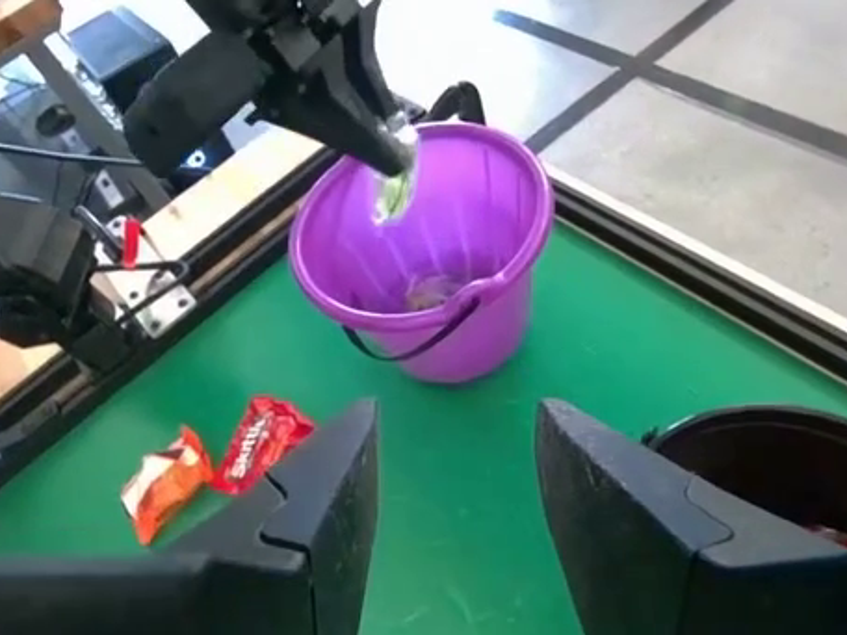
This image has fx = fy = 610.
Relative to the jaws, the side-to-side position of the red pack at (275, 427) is 117 millimeters left.
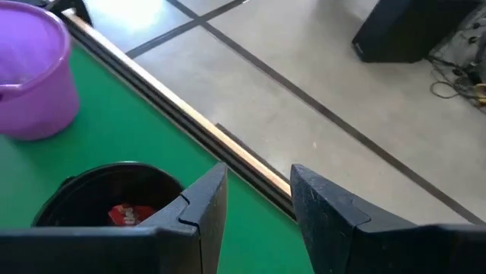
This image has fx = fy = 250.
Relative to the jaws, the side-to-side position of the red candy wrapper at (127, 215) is 149 millimeters left.
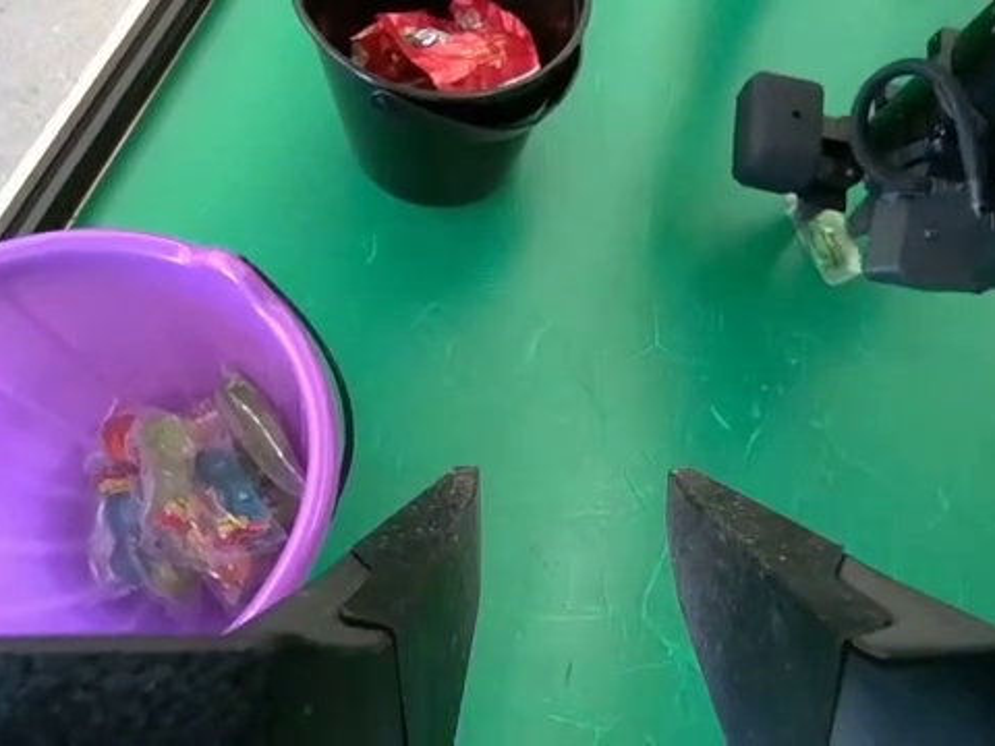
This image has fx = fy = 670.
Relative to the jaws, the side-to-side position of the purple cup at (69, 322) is 187 millimeters left.
